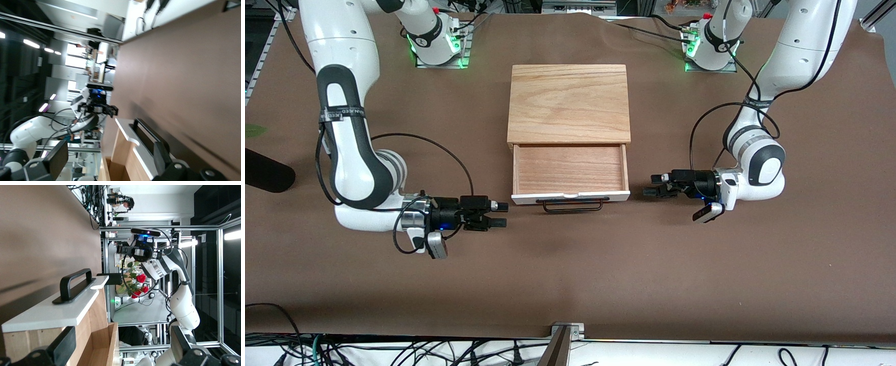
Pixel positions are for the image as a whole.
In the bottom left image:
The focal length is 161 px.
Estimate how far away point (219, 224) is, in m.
1.490
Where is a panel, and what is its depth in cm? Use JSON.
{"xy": [54, 312], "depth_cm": 20.1}
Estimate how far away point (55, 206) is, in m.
0.558
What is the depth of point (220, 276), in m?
1.531
